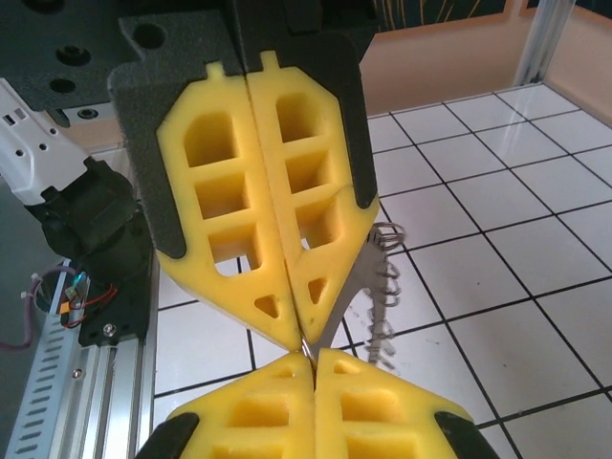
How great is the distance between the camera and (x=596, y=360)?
0.349 m

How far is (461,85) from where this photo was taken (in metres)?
0.745

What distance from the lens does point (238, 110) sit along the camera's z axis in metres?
0.077

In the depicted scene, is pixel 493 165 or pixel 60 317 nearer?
pixel 60 317

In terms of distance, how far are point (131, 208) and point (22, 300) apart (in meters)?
0.202

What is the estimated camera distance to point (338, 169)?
0.085m

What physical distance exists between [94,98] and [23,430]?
1.273 ft

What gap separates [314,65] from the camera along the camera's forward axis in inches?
3.20

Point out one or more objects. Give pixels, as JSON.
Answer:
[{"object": "keyring", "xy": [351, 290]}]

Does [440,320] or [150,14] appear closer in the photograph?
[150,14]

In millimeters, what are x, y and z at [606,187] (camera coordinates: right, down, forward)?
(403, -61, 500)

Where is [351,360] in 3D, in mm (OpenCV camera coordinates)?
(10, 28, 83)

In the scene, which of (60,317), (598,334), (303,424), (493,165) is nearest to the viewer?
(303,424)

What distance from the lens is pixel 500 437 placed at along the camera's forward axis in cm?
31.2

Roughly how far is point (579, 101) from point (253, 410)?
0.815 metres

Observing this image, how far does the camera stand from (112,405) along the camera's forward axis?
35.8cm

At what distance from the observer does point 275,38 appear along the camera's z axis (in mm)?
78

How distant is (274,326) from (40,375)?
421mm
